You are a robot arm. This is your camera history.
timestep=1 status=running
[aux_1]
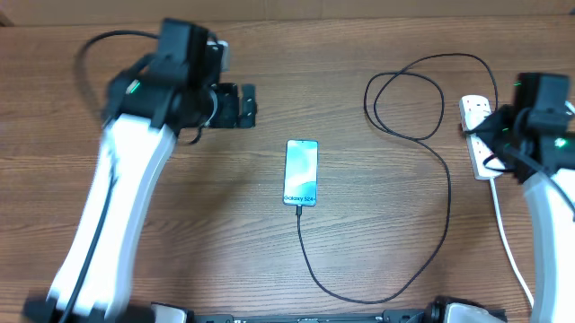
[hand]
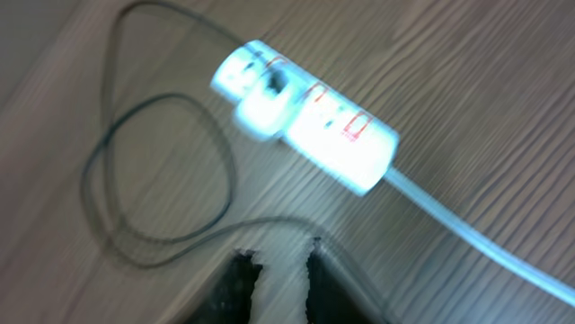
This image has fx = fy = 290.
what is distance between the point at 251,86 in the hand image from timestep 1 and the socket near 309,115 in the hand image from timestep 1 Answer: Approximately 6.4cm
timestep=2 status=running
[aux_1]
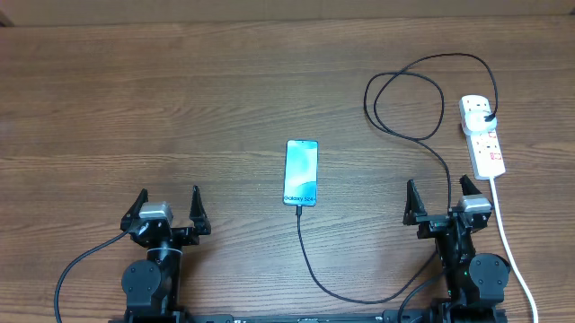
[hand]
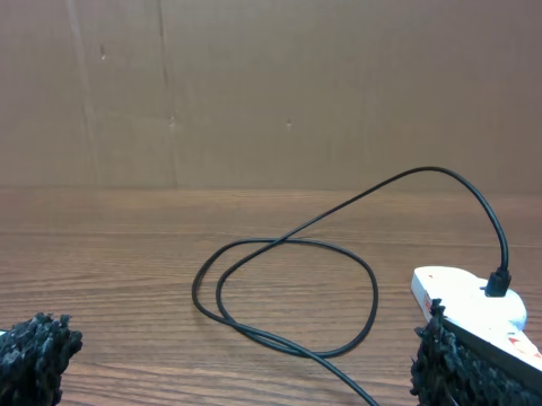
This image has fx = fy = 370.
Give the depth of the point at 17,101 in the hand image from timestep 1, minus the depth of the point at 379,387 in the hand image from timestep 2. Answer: 12.3cm
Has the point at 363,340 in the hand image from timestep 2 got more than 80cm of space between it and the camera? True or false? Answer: False
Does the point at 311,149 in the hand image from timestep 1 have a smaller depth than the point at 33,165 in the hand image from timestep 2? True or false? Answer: True
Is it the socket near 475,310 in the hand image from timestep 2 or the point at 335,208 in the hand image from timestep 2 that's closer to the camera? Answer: The socket near 475,310 in the hand image from timestep 2
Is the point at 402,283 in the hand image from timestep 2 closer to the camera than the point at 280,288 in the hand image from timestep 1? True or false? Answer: False
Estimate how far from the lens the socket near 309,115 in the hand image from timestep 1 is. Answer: Approximately 29.4cm
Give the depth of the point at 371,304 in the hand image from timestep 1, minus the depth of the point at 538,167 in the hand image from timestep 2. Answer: -32.2cm
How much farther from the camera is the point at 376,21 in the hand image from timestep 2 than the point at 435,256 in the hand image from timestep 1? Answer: 24.5cm
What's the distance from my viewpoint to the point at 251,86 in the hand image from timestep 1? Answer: Approximately 28.7cm
